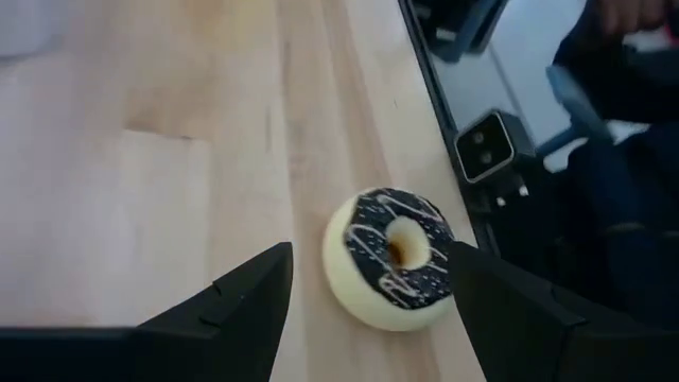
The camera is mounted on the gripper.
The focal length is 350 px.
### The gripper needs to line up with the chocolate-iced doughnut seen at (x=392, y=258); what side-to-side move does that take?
1.6cm to the right

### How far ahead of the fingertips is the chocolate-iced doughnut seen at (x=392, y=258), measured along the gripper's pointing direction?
6.3cm

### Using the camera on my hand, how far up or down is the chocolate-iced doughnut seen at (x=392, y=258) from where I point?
3.8cm down

